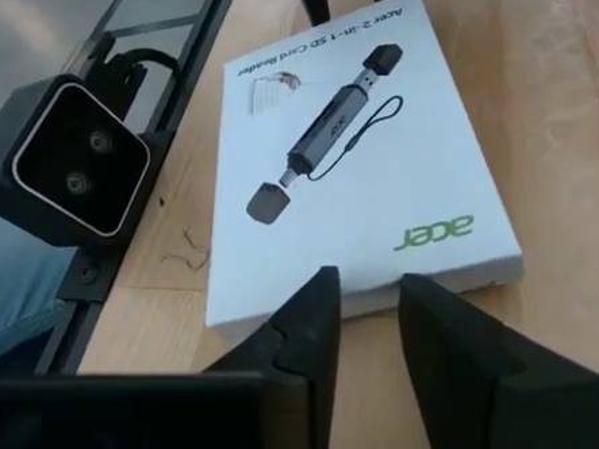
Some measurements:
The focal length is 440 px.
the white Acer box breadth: 8.3 cm
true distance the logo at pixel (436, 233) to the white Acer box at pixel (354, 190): 2.8 cm
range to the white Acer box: 12.7 cm
